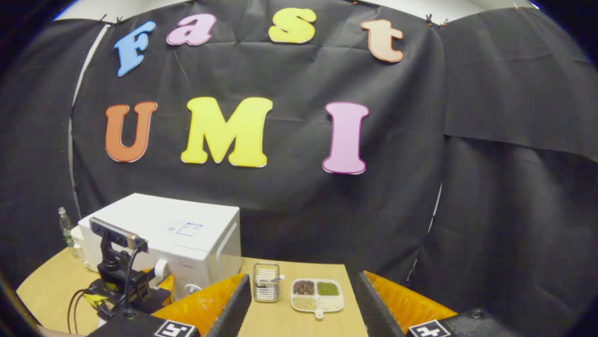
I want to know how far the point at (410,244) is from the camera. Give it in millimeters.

About 853 millimeters.

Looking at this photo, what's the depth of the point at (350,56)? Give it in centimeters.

The depth is 79 centimeters.

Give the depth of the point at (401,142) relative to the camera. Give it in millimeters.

817 millimeters, roughly.

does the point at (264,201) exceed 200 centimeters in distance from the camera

nope

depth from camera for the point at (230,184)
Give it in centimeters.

Looks like 83 centimeters.

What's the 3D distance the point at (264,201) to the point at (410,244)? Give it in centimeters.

Roughly 70 centimeters in a straight line.

